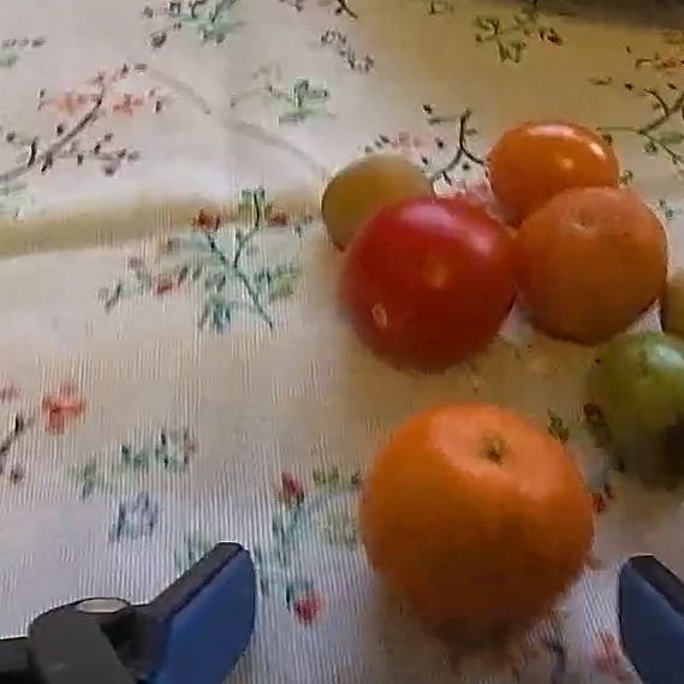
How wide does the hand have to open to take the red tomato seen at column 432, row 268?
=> About 3.9 centimeters, judging by the image.
